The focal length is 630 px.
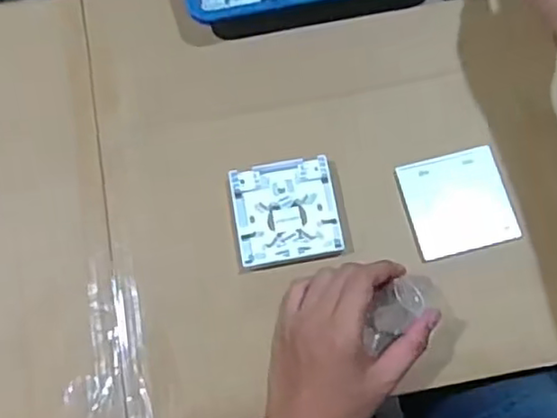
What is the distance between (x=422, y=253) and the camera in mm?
534

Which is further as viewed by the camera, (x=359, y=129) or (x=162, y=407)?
(x=359, y=129)

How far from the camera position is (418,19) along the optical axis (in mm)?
611

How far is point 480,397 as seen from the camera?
517 millimetres

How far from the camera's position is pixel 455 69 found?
23.51 inches

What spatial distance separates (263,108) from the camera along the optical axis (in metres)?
0.620

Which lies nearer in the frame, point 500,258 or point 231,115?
point 500,258

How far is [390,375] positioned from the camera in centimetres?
46.3

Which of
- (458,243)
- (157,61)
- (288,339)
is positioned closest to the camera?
(288,339)

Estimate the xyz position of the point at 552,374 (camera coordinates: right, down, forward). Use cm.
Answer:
(22.8, 13.7, 51.8)

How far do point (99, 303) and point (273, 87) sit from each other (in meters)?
0.259

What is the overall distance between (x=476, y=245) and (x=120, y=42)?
380mm

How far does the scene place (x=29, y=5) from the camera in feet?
2.097

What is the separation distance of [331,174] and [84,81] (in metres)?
0.252

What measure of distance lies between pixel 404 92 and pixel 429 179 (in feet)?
0.346

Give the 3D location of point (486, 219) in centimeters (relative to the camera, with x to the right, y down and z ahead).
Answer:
(18.0, 0.9, 54.4)

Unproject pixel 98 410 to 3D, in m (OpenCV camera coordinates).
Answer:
(-0.144, 0.162, 0.516)

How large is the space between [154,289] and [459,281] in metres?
0.259

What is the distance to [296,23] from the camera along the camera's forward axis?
615mm

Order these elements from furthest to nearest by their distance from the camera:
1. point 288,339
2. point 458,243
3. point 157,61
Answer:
point 157,61, point 458,243, point 288,339

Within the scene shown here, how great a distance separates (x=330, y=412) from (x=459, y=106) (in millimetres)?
307

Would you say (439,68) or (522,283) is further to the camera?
(439,68)

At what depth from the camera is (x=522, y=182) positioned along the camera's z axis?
54.2cm
